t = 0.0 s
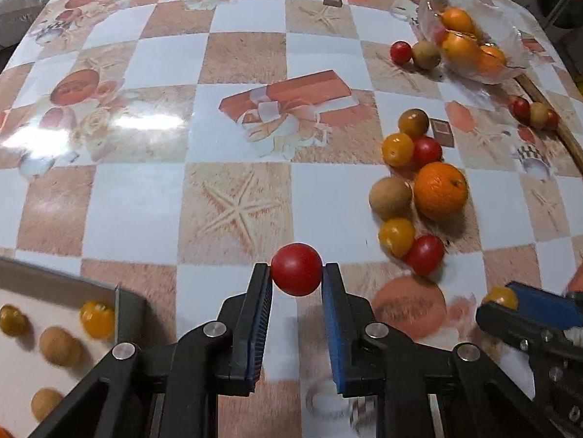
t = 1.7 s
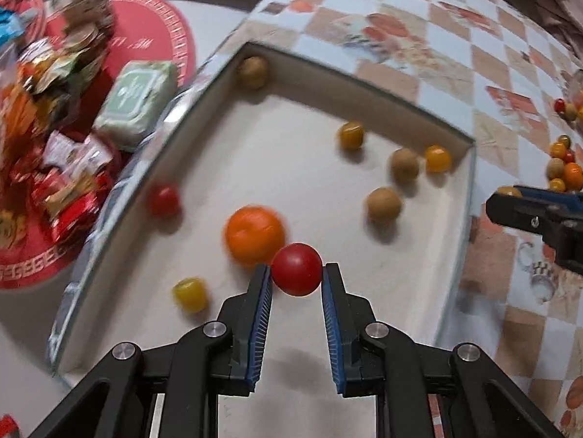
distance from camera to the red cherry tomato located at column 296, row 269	11.1 cm
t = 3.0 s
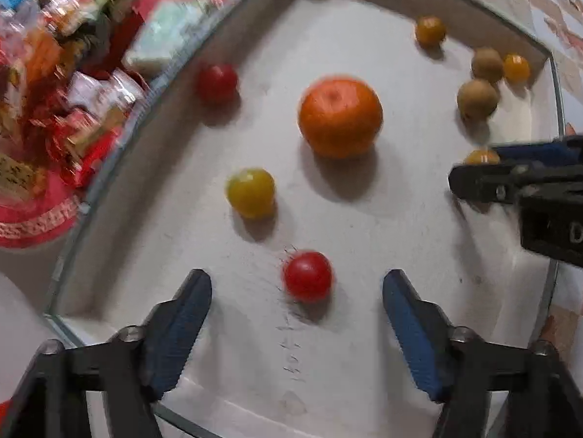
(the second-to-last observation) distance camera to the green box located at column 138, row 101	38.5 cm
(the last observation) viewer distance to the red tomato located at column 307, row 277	11.4 cm
